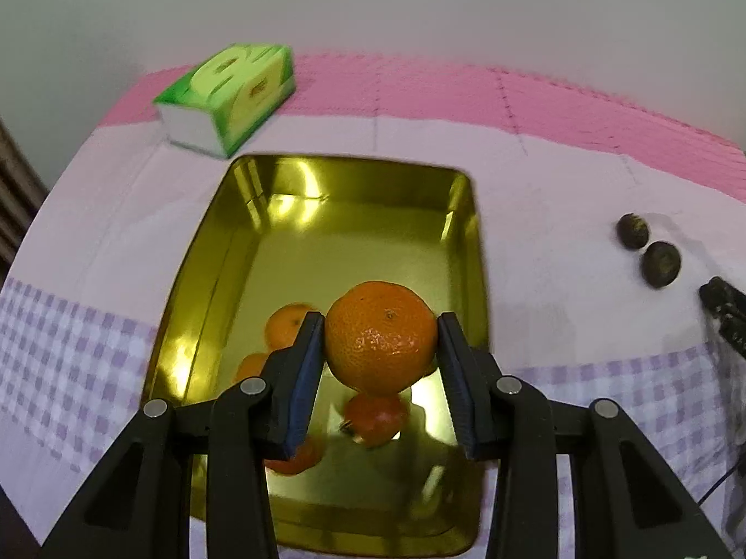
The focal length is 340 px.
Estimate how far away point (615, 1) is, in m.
0.294
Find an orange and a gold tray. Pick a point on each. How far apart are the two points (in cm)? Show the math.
Orange: at (382, 333), depth ≈ 10.0 cm
Gold tray: at (290, 230), depth ≈ 25.0 cm
Gap across the image ≈ 7.7 cm
Depth gap = 25.0 - 10.0 = 15.0 cm
Distance = sqrt(gap across the image^2 + depth gap^2) = sqrt(7.7^2 + 15.0^2) = 16.9 cm
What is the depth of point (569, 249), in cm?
25.3
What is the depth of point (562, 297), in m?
0.227
